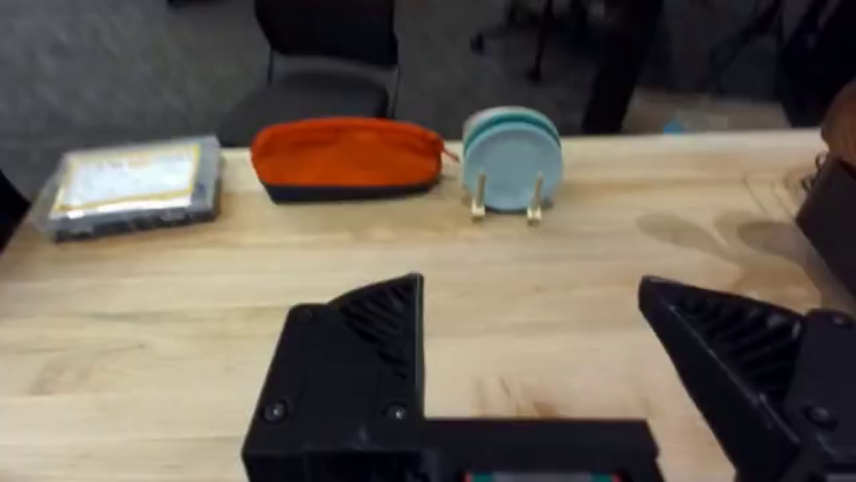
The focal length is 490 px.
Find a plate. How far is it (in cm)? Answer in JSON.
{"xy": [512, 153], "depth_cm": 55.3}
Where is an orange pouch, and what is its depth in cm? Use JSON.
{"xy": [331, 158], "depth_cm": 59.7}
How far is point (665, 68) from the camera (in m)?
2.335
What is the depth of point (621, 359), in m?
0.483
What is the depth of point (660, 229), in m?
0.589
